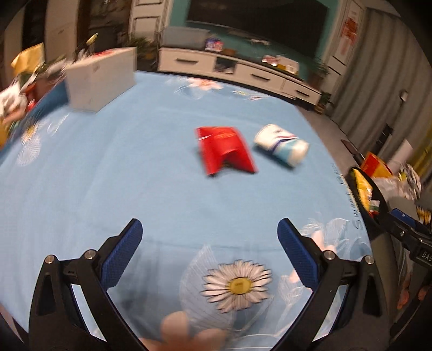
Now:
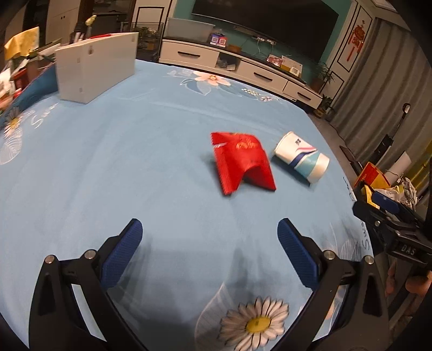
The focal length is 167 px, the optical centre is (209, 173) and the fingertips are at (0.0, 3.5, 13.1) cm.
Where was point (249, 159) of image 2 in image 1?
[226, 146]
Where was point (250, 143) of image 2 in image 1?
[228, 133]
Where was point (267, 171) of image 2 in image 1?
[245, 156]
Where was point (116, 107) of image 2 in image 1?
[121, 114]
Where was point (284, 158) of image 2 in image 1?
[262, 146]
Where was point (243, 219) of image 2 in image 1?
[224, 196]
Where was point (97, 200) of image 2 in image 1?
[107, 189]
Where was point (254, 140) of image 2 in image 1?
[232, 130]
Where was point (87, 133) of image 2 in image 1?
[97, 136]
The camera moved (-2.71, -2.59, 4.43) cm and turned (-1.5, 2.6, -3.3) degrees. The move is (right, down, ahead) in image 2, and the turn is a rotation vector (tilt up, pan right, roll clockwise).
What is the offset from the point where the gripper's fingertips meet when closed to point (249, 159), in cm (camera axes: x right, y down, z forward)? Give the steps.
In image 1: (226, 146)
Lens distortion: small
Without the rotation = (226, 146) rotated by (1.5, -2.6, 3.3) degrees = (220, 142)
Shift in x = 220 - 249 = -29 px
Pixels from centre = 220 - 209 = 11 px
Depth = (focal length · move right - pixels from centre · move ahead) / shift = (167 · (-2.71) - 11 · 4.43) / (-29) = (-452.57 - 48.73) / (-29) = -501.3 / (-29) = 17.3 cm
Right of the camera ≈ 4.2 cm
Down from the camera ≈ -1.6 cm
From the fingertips = (right, down, depth) - fingertips = (4.2, -1.6, 17.3) - (0.0, 3.5, 13.1) = (4.2, -5.1, 4.2) cm
If I closed now, would that point be between the fingertips? no
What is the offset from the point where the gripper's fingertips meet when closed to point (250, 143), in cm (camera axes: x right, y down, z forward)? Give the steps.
In image 1: (228, 133)
Lens distortion: small
Without the rotation = (228, 133) rotated by (1.5, -2.6, 3.3) degrees = (223, 129)
Shift in x = 223 - 250 = -27 px
Pixels from centre = 223 - 209 = 14 px
Depth = (focal length · move right - pixels from centre · move ahead) / shift = (167 · (-2.71) - 14 · 4.43) / (-27) = (-452.57 - 62.02) / (-27) = -514.59 / (-27) = 19.1 cm
Right of the camera ≈ 4.9 cm
Down from the camera ≈ -3.6 cm
From the fingertips = (right, down, depth) - fingertips = (4.9, -3.6, 19.1) - (0.0, 3.5, 13.1) = (4.9, -7.1, 6.0) cm
If I closed now, would that point be between the fingertips? no
